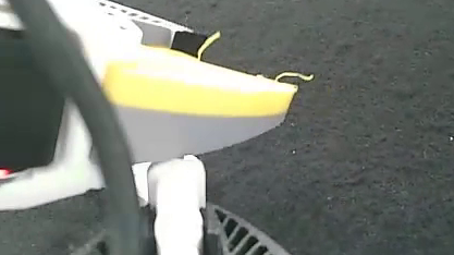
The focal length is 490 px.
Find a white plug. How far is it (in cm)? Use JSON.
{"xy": [175, 180], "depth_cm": 12.4}
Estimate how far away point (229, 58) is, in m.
0.288
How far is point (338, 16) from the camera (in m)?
0.306
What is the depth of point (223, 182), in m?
0.230
